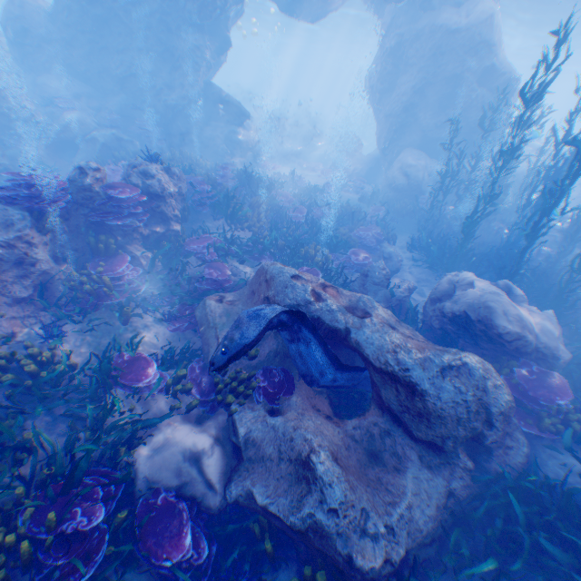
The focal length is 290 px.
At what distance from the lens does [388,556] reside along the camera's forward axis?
4.17 metres

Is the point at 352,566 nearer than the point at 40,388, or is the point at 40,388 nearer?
the point at 352,566

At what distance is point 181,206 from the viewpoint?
993 cm

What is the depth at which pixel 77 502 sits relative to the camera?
4.14 meters

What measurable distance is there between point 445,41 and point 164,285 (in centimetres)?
1918

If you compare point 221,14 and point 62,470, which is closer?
point 62,470

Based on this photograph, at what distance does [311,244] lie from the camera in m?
12.4

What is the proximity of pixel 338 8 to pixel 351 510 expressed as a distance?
2587cm

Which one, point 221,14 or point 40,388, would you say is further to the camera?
point 221,14

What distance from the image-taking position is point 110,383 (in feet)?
19.8

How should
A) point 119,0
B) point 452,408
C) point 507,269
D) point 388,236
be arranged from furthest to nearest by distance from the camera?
point 119,0 > point 388,236 > point 507,269 > point 452,408

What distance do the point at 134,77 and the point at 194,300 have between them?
17.5 m

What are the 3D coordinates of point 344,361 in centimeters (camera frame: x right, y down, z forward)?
(132, 174, 711)

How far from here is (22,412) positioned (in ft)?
17.1

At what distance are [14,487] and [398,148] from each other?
72.9 ft

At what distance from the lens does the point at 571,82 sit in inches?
2290

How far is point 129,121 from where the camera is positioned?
733 inches

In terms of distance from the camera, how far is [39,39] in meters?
16.9

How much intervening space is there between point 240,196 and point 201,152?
31.5ft

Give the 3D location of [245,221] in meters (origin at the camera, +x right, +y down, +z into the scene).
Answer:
(-1.78, -2.76, 11.54)

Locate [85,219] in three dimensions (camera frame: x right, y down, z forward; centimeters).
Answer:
(-537, -187, 762)

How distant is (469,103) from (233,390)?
19474 millimetres

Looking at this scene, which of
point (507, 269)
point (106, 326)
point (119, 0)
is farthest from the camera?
point (119, 0)
